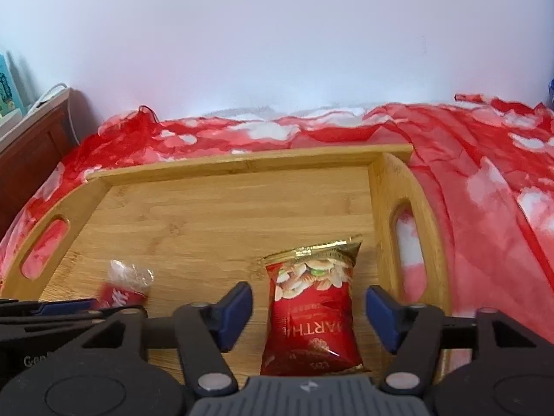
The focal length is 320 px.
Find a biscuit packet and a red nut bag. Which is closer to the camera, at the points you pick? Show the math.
Biscuit packet: at (124, 286), depth ≈ 20.7 cm
Red nut bag: at (311, 312), depth ≈ 14.5 cm
Compare the depths: 14.5 < 20.7
Closer: red nut bag
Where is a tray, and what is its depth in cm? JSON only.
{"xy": [236, 212], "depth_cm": 26.7}
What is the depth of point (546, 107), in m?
0.433
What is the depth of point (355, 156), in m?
0.292
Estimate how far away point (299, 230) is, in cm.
24.3
